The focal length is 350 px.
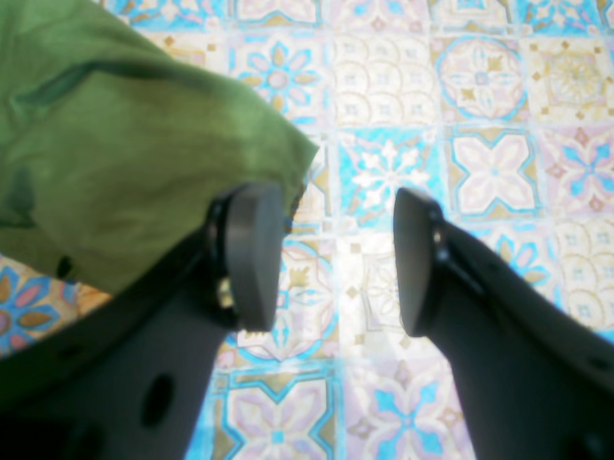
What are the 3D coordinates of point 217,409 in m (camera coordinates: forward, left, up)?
(0.233, 0.058, -0.117)

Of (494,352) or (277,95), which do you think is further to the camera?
(277,95)

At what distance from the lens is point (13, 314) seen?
241 millimetres

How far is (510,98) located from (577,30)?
4.60 inches

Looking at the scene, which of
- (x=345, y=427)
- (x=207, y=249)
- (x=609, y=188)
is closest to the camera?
(x=207, y=249)

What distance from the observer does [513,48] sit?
31.4 cm

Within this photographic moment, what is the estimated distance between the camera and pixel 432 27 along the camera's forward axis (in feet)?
1.028

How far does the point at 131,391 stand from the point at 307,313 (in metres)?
0.192

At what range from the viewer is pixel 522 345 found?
5.8 centimetres

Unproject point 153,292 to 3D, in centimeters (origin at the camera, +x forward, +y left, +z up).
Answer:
(7.4, 3.1, -1.3)

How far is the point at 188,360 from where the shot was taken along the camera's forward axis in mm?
80

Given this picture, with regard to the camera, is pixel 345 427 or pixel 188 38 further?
pixel 188 38

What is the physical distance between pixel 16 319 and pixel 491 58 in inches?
16.70

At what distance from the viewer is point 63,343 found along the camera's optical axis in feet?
0.199

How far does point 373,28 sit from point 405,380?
294 millimetres

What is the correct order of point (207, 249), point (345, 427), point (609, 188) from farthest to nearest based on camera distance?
1. point (609, 188)
2. point (345, 427)
3. point (207, 249)

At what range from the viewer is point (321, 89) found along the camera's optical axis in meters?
0.291

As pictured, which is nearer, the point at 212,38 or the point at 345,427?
the point at 345,427

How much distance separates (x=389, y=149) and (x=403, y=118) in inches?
1.28

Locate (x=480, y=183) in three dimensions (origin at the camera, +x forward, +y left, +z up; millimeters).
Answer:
(281, -144, 39)

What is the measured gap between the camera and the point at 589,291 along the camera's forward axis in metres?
0.264

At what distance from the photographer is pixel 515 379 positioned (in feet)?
0.198
